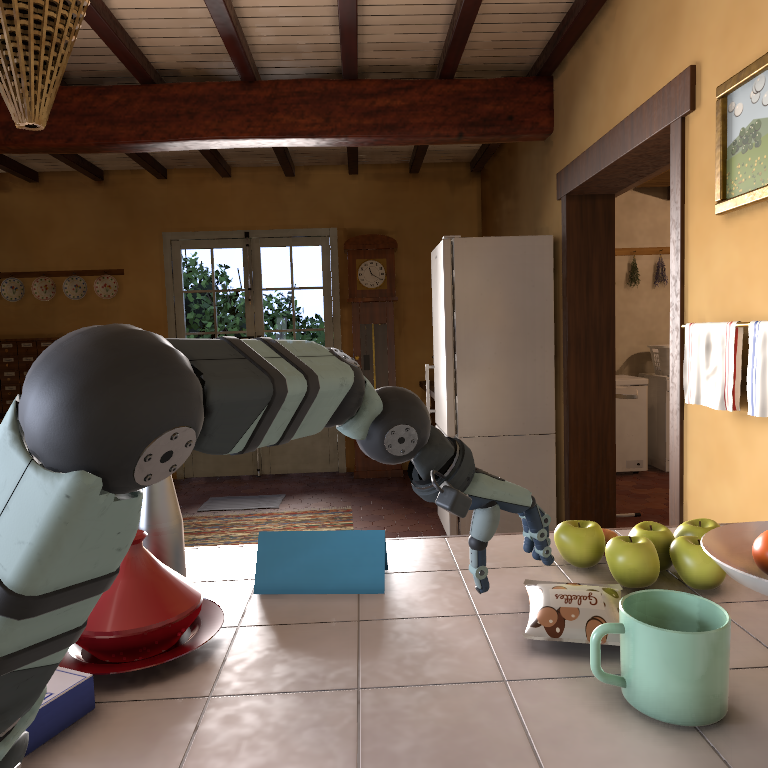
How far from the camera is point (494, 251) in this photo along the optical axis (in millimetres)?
3689

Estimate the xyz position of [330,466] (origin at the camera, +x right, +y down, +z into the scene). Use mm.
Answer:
(-510, 787, 6052)

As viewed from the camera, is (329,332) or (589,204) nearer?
(589,204)

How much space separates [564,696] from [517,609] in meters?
0.223

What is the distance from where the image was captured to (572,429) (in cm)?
360.3

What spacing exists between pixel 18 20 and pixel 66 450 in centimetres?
74.6

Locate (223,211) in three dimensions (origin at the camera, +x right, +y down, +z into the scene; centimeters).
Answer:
(-147.5, -158.6, 583.1)

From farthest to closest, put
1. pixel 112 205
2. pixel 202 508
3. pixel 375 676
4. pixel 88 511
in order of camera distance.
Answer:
1. pixel 112 205
2. pixel 202 508
3. pixel 375 676
4. pixel 88 511

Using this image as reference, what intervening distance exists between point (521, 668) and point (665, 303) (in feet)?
19.578

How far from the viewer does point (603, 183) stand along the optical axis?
3.249 meters

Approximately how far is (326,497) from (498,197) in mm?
2824

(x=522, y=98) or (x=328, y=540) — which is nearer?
(x=328, y=540)

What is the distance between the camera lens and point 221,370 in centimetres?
38.1

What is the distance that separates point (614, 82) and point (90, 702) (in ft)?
9.999

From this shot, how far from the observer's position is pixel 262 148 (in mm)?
5255

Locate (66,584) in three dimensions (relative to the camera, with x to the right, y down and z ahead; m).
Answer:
(-0.171, 0.108, 0.341)

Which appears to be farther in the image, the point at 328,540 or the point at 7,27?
the point at 328,540

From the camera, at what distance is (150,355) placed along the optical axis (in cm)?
32.2

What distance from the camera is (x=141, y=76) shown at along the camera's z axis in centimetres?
352.9

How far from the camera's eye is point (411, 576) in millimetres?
1066

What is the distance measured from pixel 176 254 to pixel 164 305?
19.00 inches

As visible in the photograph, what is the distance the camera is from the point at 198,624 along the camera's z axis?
87.8 centimetres

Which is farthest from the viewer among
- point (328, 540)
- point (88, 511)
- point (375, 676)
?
point (328, 540)
